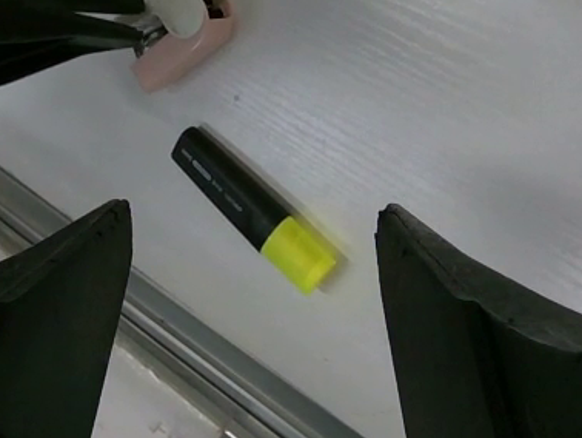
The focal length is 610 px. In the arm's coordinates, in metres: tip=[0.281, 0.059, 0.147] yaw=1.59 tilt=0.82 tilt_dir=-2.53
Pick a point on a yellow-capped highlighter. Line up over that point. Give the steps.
Yellow-capped highlighter: pixel (277, 233)
Going straight down, the gripper lands at: (425, 124)
Gap right in the image ~ -0.066 m
Gap up in the image ~ -0.060 m
Image right, in the arm's axes = (cos(yaw), sin(yaw)) = (cos(1.59), sin(1.59)) = (-0.019, 1.000)
Image up, in the arm's axes = (-sin(yaw), cos(yaw)) = (-1.000, -0.019)
Move = gap right * image right + gap up * image up = -0.066 * (-0.019, 1.000) + (-0.060) * (-1.000, -0.019) = (0.061, -0.065) m
New position = tip + move = (0.281, 0.059) + (0.061, -0.065) = (0.342, -0.006) m
Distance to move = sqrt(0.061**2 + (-0.065)**2) = 0.089 m
Already lined up (within 0.02 m)? 0.089 >= 0.02, so no
